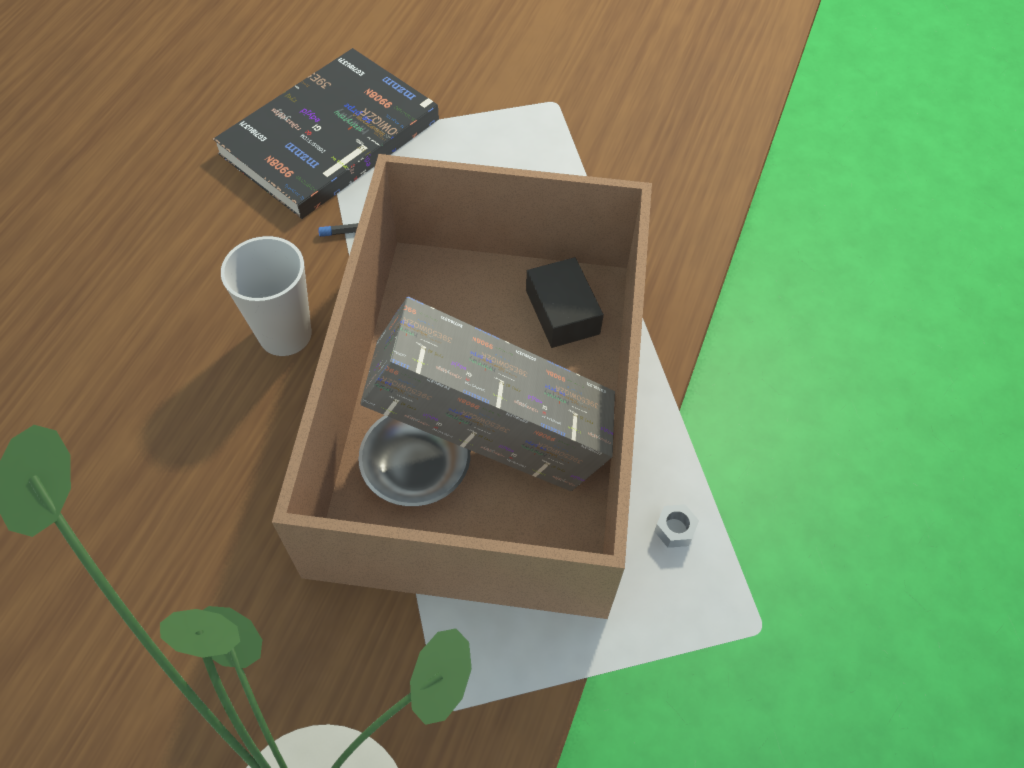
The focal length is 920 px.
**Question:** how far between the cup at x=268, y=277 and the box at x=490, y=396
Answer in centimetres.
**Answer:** 28.2cm

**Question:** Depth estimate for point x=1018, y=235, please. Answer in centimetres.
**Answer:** 188.9cm

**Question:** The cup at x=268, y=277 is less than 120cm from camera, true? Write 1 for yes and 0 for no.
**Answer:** 1

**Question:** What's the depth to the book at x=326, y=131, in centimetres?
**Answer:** 102.3cm

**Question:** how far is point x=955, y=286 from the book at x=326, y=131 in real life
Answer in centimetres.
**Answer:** 135.0cm

